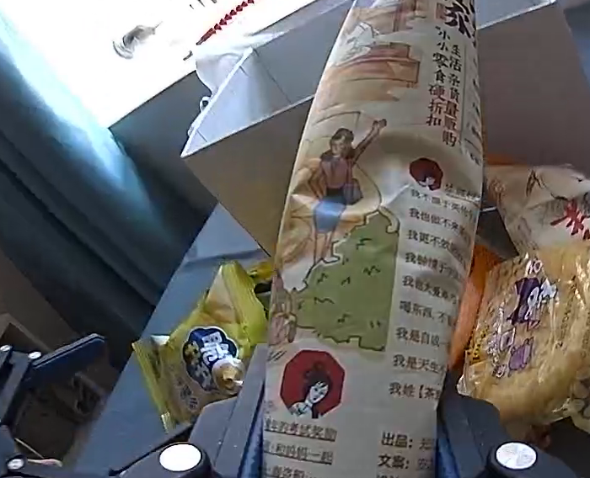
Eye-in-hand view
Estimate how far from the lens pixel [136, 140] is. Use cm. Digits only.
83.6
How far away from the viewer does the long packet at [378, 251] sit? Use cm. Digits only. It may not be in the frame, in which case answer "skip".
8.9
